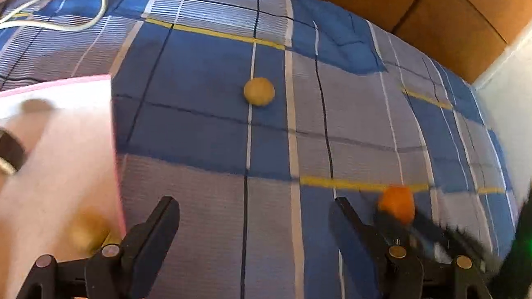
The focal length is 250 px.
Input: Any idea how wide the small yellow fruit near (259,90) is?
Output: 1.1 inches.
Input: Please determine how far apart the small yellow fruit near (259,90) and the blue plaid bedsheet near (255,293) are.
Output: 6.5 inches.
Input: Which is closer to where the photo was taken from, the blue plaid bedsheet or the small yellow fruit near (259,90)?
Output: The blue plaid bedsheet.
